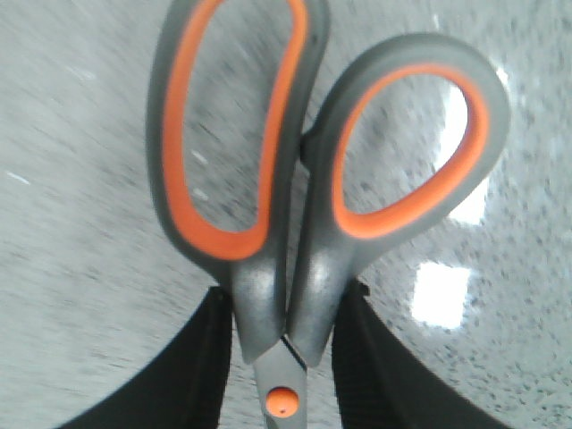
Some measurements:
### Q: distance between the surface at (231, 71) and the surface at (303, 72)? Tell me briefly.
Looks like 98 mm.

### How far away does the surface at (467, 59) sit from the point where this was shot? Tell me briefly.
About 90 mm.

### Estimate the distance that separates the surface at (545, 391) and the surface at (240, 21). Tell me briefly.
Best guess: 196 mm.

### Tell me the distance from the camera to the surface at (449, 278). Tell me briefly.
The depth is 181 mm.

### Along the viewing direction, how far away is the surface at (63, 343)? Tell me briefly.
Approximately 218 mm.

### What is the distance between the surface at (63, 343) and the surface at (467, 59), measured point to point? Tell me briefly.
Just about 219 mm.

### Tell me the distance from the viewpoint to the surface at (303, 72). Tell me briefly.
The depth is 93 mm.

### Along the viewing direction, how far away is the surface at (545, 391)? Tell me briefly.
Looks like 181 mm.

